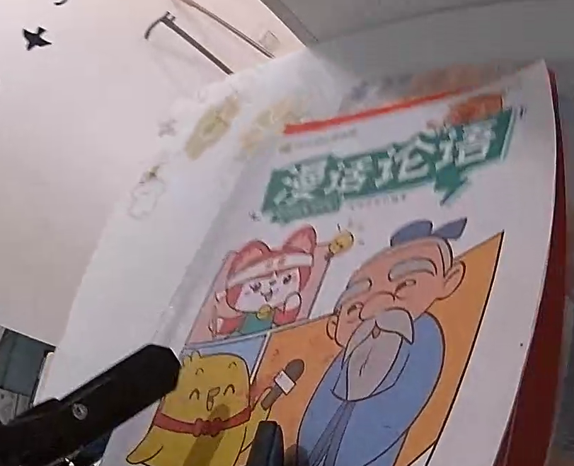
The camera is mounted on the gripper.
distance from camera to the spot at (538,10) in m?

0.243 m

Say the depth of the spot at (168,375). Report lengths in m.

0.173 m

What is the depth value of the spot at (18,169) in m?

1.172 m

